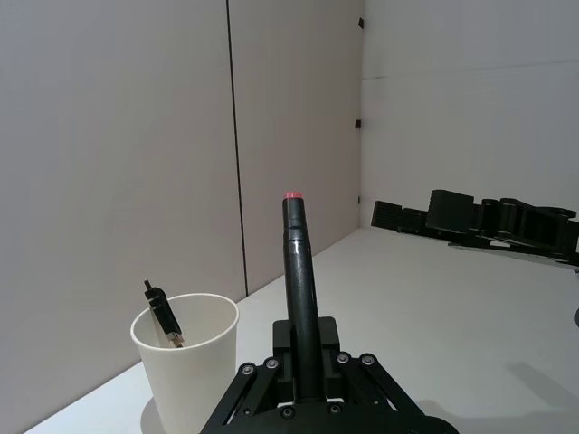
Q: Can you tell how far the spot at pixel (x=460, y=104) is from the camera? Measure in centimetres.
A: approximately 66.7 centimetres
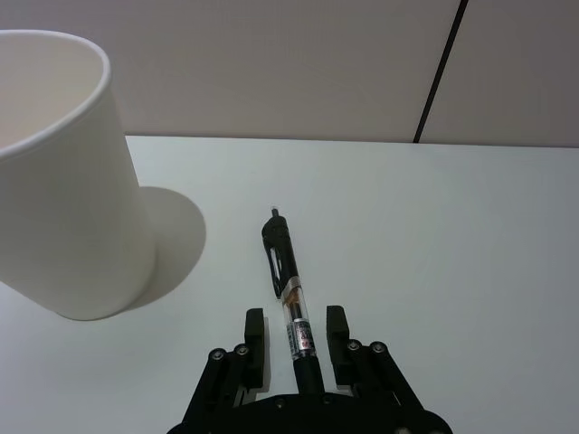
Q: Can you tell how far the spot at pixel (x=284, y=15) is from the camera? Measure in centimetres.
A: approximately 21.3 centimetres
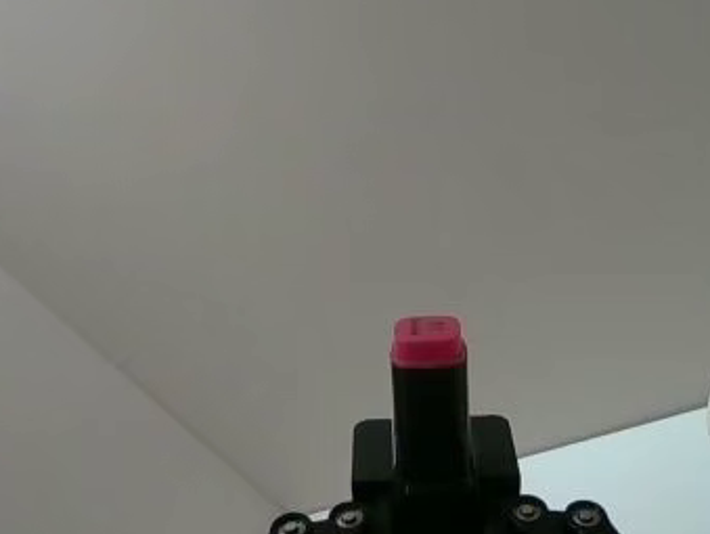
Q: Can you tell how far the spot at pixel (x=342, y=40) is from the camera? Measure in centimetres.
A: approximately 42.5 centimetres
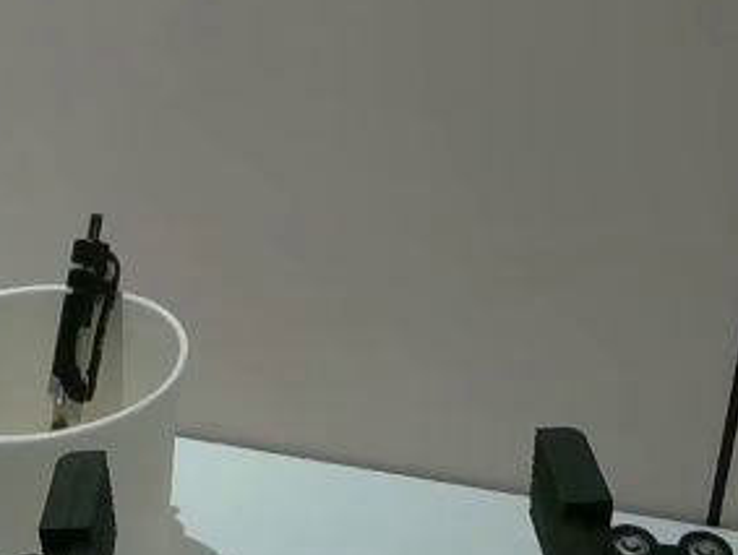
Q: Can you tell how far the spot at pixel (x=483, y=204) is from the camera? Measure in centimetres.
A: approximately 38.1 centimetres
